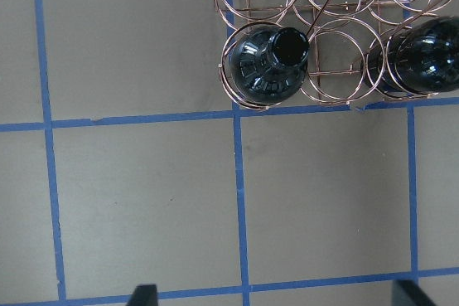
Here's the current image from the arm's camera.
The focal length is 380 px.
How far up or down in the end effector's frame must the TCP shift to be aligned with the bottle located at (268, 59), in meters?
It's 0.11 m up in the gripper's frame.
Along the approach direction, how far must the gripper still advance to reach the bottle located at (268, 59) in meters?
0.11 m from the fingertips.
